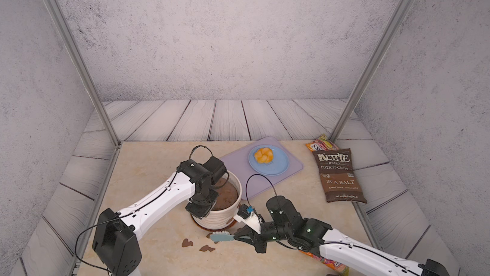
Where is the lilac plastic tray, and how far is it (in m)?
(293, 165), 1.119 m
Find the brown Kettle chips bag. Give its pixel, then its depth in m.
(334, 166), 1.073 m
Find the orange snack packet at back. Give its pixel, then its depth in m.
(322, 143), 1.180 m
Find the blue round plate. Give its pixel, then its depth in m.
(279, 164), 1.126 m
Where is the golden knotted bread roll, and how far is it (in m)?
(263, 155), 1.123 m
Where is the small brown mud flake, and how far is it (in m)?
(205, 247), 0.871 m
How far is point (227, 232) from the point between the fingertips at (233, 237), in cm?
3.3
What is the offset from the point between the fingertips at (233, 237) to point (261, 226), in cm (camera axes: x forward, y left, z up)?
-6.2, -7.6, 5.6
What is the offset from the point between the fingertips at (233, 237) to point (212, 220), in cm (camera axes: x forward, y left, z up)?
10.3, 7.0, 2.6
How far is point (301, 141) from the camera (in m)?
1.251
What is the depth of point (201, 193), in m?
0.638
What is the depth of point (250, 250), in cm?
86.0
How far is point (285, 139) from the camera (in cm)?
126.5
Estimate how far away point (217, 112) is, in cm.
113.2
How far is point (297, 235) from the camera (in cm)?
58.1
